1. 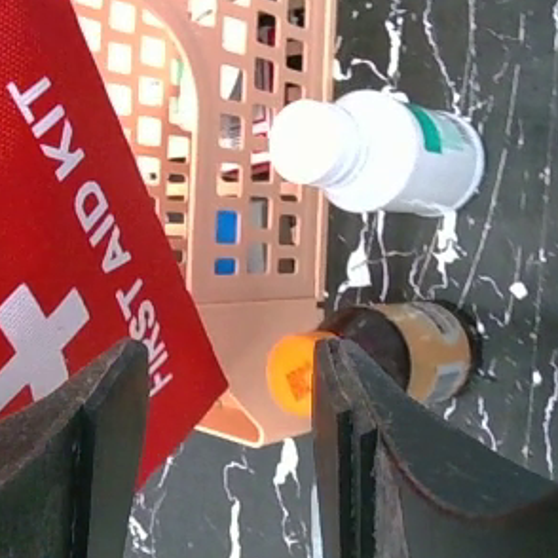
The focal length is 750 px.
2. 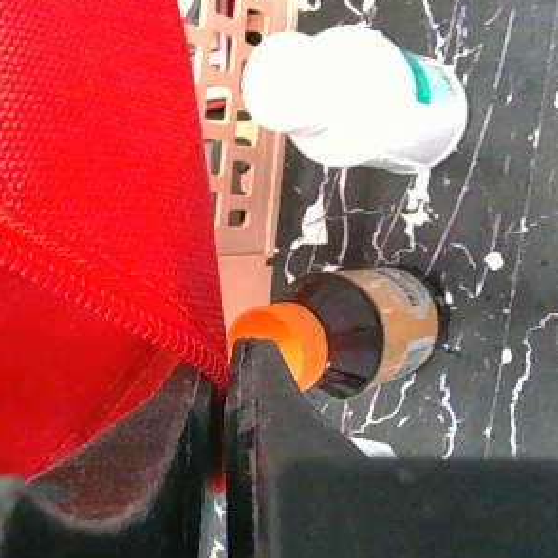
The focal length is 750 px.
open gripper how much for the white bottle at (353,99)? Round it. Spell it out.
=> Four centimetres
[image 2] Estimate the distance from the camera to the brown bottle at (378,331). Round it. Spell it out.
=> Twenty-four centimetres
